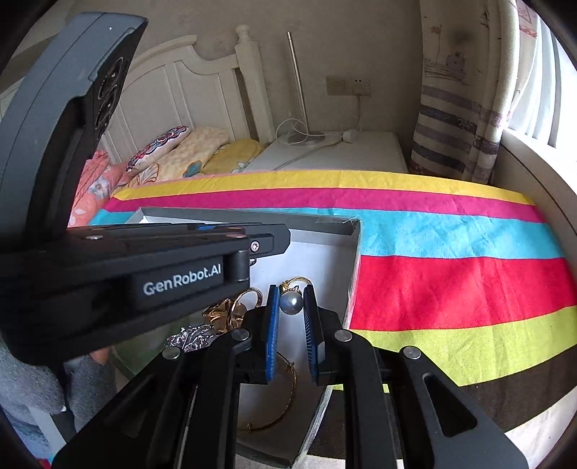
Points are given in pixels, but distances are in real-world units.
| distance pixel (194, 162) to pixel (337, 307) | 85 centimeters |
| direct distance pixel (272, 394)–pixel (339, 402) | 4 centimeters |
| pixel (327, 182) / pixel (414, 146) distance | 47 centimeters |
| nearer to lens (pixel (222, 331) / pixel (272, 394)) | Pixel (272, 394) |
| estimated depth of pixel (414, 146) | 55 centimeters |
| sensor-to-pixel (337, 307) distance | 15 centimeters |
